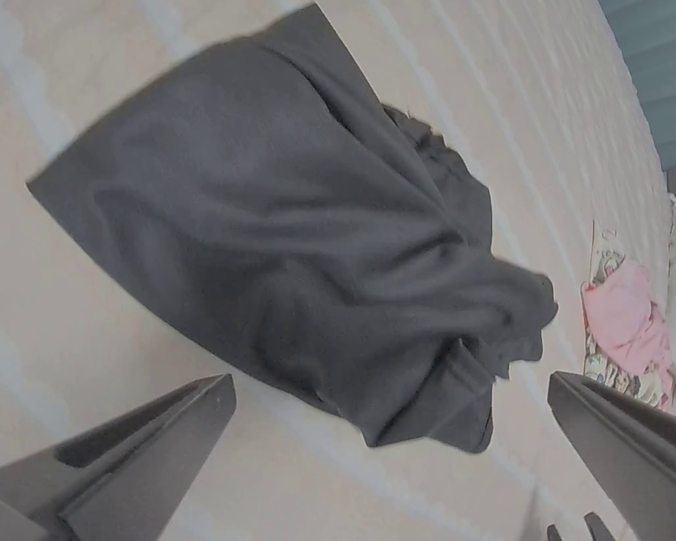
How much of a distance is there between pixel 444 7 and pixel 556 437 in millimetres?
500

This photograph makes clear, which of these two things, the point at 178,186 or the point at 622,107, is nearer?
the point at 178,186

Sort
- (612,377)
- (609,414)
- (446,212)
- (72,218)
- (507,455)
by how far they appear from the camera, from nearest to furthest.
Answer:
(609,414) < (72,218) < (446,212) < (507,455) < (612,377)

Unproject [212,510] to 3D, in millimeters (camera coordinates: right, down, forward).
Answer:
(-68, 126, 160)

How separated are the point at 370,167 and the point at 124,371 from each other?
14.6 centimetres

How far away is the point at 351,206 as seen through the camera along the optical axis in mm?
161

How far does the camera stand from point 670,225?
33.48 inches

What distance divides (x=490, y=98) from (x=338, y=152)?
8.97 inches

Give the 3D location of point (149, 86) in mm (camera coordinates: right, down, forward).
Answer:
(-87, -77, 130)

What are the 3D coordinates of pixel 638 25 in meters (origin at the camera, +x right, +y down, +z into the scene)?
(1.128, -0.902, 0.772)

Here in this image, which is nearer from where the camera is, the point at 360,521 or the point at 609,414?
the point at 609,414

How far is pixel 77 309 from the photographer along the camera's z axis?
13.3 centimetres

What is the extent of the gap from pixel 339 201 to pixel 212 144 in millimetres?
62

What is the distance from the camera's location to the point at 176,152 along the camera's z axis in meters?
0.13

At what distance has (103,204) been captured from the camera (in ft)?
0.42

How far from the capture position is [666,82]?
2.754 ft

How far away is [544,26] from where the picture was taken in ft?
1.21

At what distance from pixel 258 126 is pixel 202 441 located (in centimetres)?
11.5

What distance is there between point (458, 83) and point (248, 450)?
309mm

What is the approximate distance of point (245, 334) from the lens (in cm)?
16.7

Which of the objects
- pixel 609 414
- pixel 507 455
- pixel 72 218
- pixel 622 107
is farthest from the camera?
pixel 622 107

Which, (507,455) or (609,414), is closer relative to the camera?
(609,414)

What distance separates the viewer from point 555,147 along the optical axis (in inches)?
13.94
